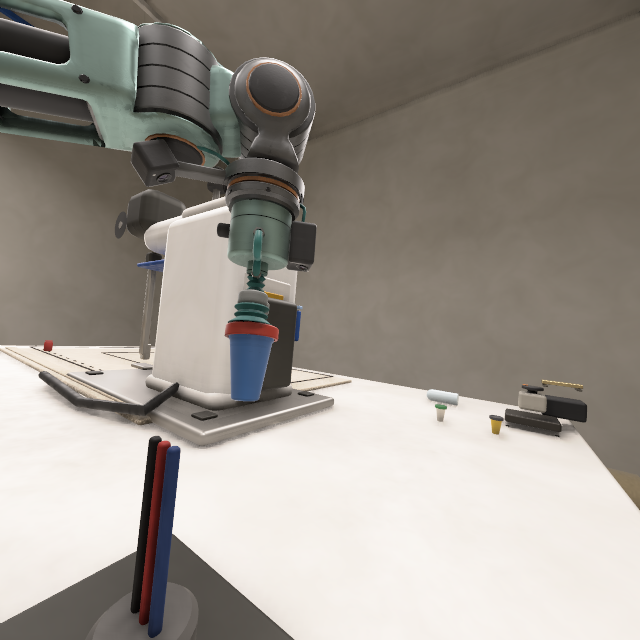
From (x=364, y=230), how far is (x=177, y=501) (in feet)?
12.027

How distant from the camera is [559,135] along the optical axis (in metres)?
2.651

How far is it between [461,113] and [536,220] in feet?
4.934

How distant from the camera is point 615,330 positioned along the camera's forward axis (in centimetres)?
233.4

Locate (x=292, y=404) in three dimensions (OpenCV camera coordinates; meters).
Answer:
(-0.091, 0.281, 0.948)

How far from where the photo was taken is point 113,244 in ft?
13.812

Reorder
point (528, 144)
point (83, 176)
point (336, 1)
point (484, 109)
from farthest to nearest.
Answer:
point (83, 176) > point (484, 109) > point (528, 144) > point (336, 1)

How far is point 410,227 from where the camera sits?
3.372 metres

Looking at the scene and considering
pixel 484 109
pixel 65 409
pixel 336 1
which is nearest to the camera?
pixel 65 409

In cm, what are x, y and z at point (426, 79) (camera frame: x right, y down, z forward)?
(119.8, -270.4, 320.5)

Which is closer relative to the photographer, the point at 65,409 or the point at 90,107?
the point at 90,107

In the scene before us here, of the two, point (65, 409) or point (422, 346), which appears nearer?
point (65, 409)

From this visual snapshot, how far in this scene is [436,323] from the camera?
3117 millimetres

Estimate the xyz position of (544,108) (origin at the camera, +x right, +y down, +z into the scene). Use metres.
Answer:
(2.154, -2.029, 2.734)

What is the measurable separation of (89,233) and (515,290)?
5316 millimetres

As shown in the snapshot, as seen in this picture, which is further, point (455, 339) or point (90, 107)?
point (455, 339)

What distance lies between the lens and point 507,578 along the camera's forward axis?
346 mm

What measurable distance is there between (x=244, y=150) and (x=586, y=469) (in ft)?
3.252

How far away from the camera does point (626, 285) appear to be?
91.36 inches

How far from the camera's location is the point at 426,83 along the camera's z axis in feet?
10.677

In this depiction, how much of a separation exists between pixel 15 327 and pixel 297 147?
4.826 metres

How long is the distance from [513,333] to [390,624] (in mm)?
3024

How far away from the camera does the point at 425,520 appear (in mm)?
446
